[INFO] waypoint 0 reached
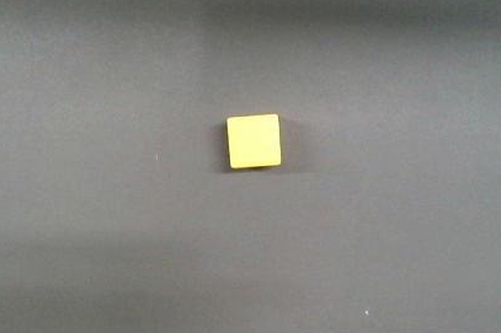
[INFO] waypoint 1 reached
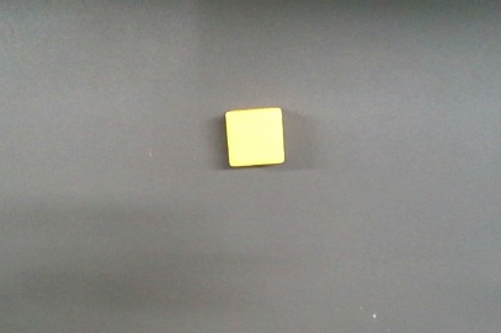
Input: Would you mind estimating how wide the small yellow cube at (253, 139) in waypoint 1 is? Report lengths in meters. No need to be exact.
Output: 0.05m.
